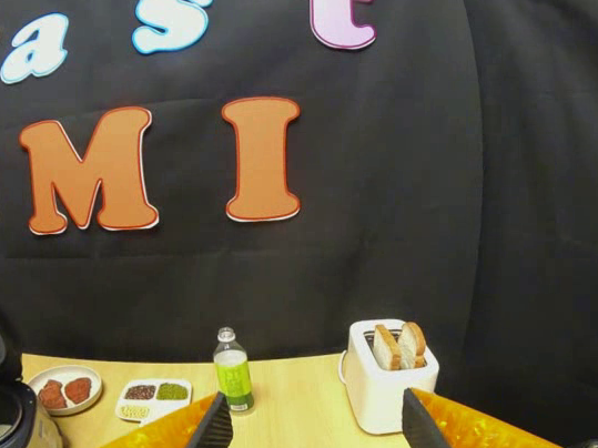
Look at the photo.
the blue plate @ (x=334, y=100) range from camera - Blue plate not visible.
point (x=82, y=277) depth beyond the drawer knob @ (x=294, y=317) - Not in view.
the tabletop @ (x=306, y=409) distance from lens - 59.3cm.
